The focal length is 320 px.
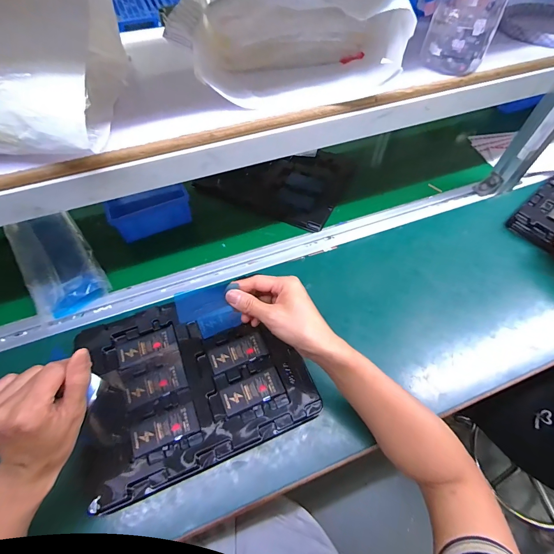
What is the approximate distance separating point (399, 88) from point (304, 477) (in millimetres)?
494

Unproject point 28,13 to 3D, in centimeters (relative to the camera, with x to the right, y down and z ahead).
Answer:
(-23.0, -24.4, 29.7)

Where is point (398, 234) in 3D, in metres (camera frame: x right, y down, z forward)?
(0.221, -0.077, 0.584)

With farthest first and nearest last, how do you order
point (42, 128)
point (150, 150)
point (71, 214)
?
point (71, 214) > point (150, 150) > point (42, 128)

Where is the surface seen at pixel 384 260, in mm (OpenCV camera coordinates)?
(187, -29, 558)

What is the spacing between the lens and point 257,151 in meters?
0.410

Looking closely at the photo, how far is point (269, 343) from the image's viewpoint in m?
0.441

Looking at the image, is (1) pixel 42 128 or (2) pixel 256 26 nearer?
(1) pixel 42 128

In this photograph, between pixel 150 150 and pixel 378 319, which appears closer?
pixel 150 150

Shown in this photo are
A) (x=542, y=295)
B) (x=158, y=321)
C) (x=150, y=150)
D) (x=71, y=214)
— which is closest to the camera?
(x=150, y=150)

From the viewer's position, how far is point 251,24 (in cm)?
36.9

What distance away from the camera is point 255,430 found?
381 mm

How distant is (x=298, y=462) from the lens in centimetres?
38.4

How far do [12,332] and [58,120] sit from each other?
1.117ft

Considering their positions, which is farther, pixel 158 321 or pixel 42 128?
pixel 158 321

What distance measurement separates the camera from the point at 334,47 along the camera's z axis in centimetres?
42.1

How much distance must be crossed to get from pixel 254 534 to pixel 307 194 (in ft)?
1.964

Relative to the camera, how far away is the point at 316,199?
618mm

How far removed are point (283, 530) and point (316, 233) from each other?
0.508 m

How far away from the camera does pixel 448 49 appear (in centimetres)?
40.4

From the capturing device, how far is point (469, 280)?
52.9 centimetres

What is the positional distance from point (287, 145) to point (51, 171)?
0.268 metres

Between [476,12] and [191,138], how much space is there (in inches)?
14.28
